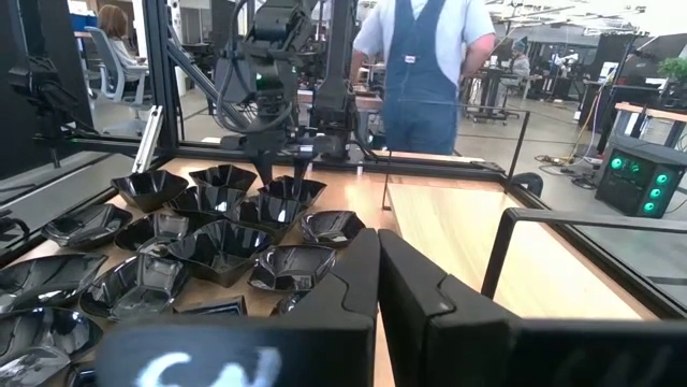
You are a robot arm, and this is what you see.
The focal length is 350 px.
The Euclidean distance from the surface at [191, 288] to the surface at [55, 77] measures 24 in.
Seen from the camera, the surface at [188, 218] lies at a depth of 18 in.
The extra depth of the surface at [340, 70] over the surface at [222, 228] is 9 in.
